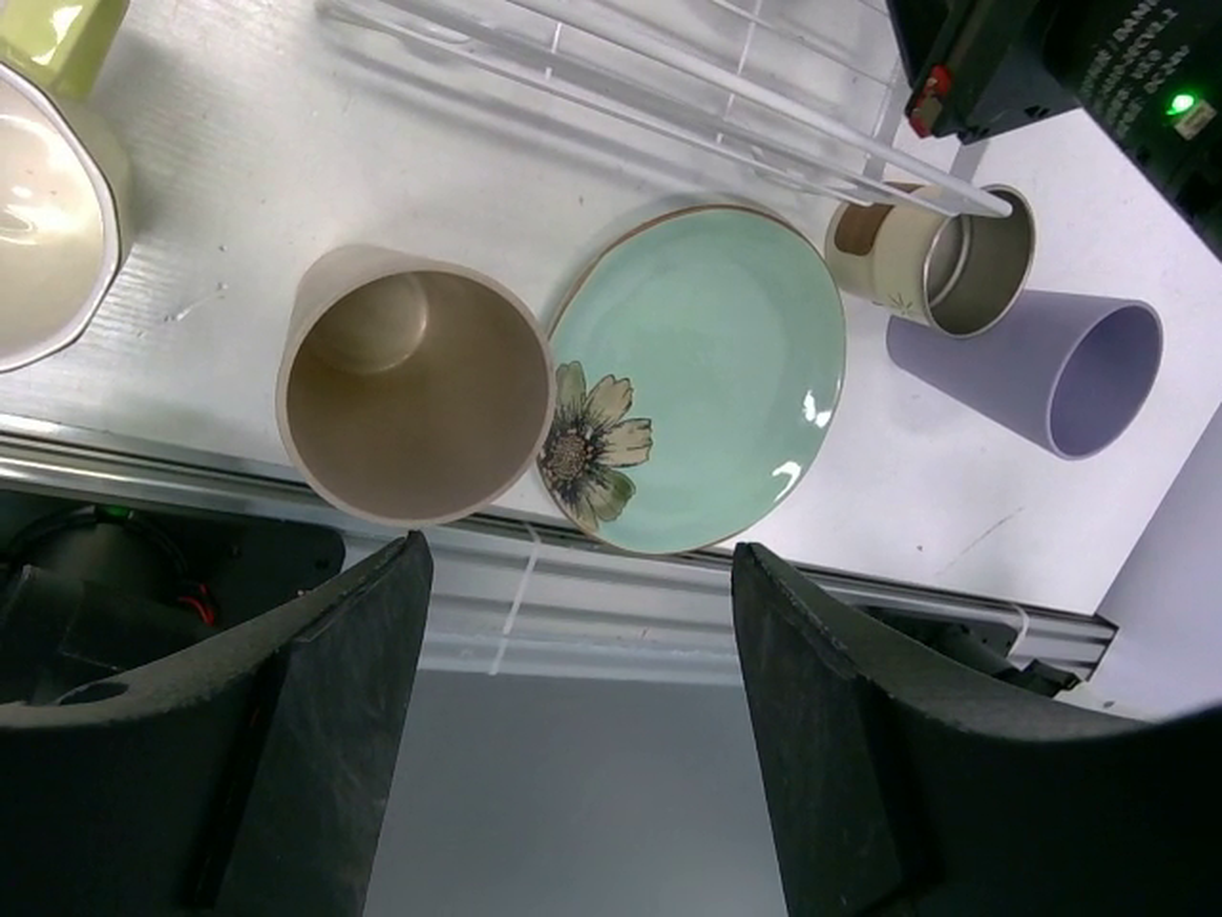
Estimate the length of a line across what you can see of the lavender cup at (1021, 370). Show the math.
Actual size ~ 7.8 cm
Opposite edges: (1016, 431), (1029, 291)
Size in the image = sqrt((1029 - 1016)**2 + (431 - 291)**2) = 141 px
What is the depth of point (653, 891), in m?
0.61
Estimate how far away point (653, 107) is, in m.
0.36
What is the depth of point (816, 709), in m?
0.09
